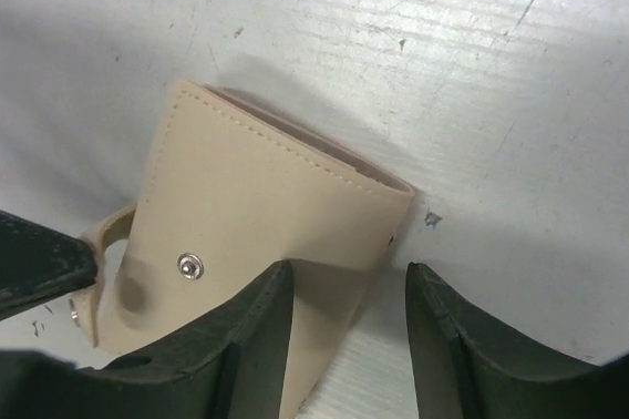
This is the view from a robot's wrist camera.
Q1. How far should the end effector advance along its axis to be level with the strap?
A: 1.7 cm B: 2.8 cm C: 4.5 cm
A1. A

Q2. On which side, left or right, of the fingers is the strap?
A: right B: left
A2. B

